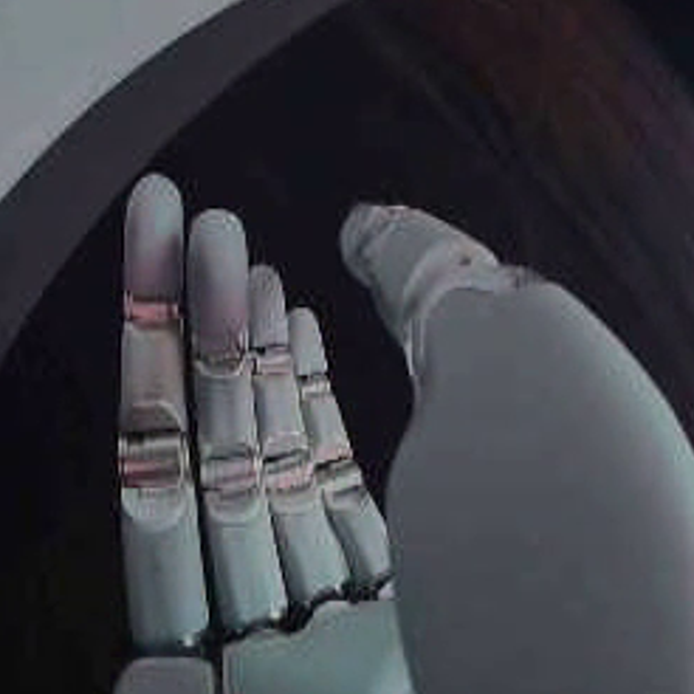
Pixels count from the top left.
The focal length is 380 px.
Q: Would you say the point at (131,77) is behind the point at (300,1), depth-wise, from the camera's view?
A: No.
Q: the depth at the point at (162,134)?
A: It's about 9.3 in away.
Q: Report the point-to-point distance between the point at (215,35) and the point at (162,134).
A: About 2.5 in, straight-line.
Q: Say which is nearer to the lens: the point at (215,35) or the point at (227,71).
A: I'd say the point at (215,35).
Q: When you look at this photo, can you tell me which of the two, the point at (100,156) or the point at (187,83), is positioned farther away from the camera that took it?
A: The point at (187,83) lies farther out.
